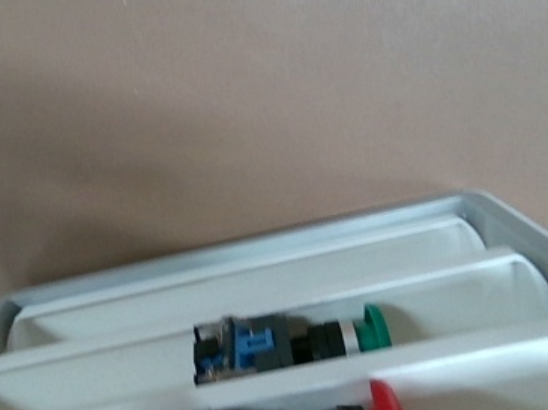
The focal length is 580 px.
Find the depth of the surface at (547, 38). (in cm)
30.7 centimeters

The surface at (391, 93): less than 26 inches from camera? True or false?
True

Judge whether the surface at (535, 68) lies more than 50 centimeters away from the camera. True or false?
False

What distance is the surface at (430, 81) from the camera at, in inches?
12.2 inches

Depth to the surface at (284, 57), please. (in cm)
30.2 centimeters

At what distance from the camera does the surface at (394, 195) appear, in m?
0.329 meters

